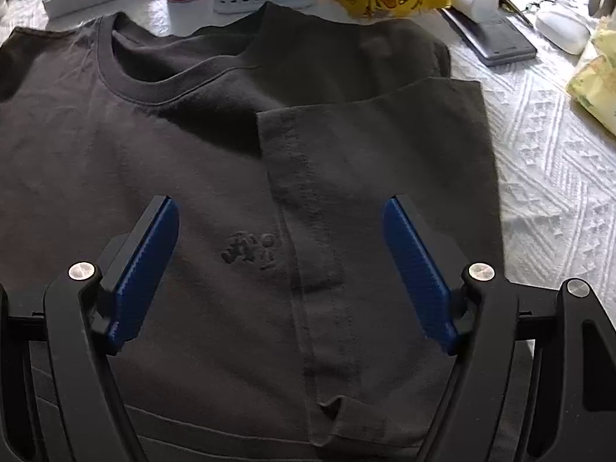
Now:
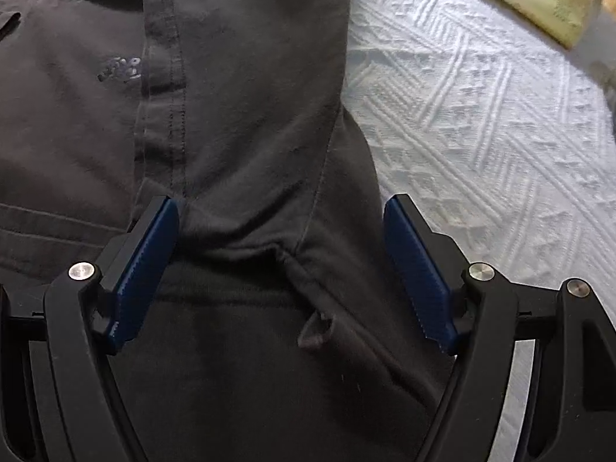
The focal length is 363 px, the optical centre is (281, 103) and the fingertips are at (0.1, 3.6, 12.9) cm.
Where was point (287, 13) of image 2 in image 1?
[441, 185]
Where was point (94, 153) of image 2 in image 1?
[243, 358]
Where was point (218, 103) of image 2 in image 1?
[388, 310]
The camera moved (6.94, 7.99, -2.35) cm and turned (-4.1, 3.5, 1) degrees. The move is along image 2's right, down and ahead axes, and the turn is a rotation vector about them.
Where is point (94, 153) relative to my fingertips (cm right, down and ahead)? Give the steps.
In image 1: (243, 358)
Lens distortion: too large to triangulate
Estimated depth ≈ 16.0 cm
Right of the camera ≈ -9.2 cm
Down from the camera ≈ 2.5 cm
From the fingertips = (right, down, depth) - fingertips = (-9.2, 2.5, 16.0) - (0.1, 3.6, 12.9) = (-9.3, -1.1, 3.1) cm
Would the fingertips close on that exact spot? no
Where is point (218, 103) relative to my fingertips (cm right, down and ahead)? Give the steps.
In image 1: (388, 310)
Lens distortion: too large to triangulate
Estimated depth ≈ 16.8 cm
Right of the camera = (x - centre x) * depth / focal length = (218 - 281) * 16.8 / 363 = -2.9 cm
Down from the camera = (y - centre y) * depth / focal length = (103 - 103) * 16.8 / 363 = 0.0 cm
From the fingertips = (right, down, depth) - fingertips = (-2.9, 0.0, 16.8) - (0.1, 3.6, 12.9) = (-3.0, -3.6, 3.9) cm
Would the fingertips close on that exact spot? no
